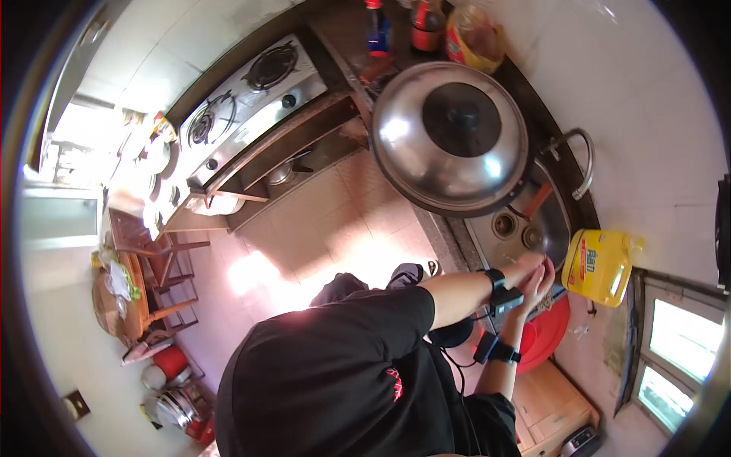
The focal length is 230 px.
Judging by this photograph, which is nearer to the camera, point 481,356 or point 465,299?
point 465,299

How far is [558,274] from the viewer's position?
0.592 metres

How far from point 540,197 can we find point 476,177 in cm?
17.2

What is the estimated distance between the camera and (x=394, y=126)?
0.519 meters

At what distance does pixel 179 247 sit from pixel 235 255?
35.84 inches

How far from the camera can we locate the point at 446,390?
0.937 ft

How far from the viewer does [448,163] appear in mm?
569

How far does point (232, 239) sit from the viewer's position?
5.063 ft

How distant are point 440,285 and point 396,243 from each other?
3.502 ft

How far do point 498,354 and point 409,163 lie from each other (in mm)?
497

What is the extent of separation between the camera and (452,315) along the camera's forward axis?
361 mm

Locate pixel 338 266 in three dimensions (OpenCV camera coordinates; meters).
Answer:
(-0.247, 0.214, 1.494)

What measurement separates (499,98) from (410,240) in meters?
1.065

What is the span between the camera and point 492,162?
531 mm

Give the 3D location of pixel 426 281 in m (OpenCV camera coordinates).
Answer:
(0.081, 0.079, 0.371)

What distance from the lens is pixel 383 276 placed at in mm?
1406

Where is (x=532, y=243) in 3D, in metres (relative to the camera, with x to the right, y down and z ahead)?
(0.576, 0.035, 0.730)

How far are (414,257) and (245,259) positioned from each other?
4.090 ft

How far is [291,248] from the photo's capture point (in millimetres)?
1510
